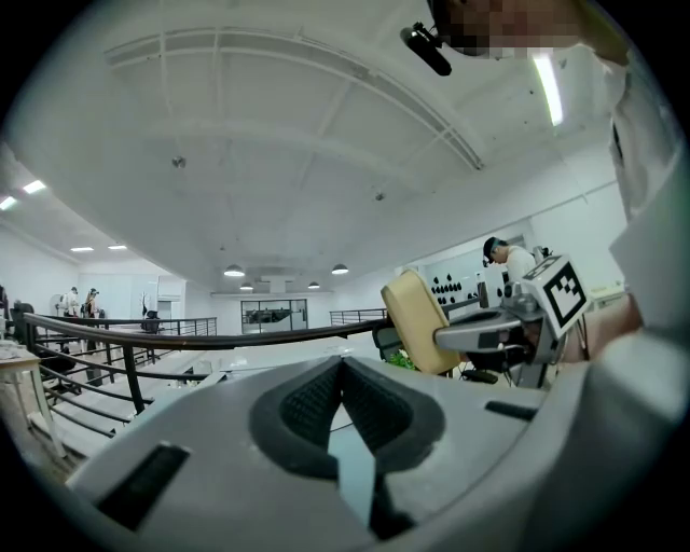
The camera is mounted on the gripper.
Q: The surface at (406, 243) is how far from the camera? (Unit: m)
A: Looks like 4.13 m.
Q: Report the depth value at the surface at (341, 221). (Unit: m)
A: About 4.35 m from the camera.
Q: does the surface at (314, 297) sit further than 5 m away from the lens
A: Yes.
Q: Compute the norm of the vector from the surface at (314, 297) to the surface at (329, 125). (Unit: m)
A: That's roughly 5.58 m.
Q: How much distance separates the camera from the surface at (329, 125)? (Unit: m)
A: The depth is 1.80 m.
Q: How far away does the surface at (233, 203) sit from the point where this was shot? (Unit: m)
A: Estimated at 2.99 m.
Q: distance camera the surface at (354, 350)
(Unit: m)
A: Roughly 0.46 m.
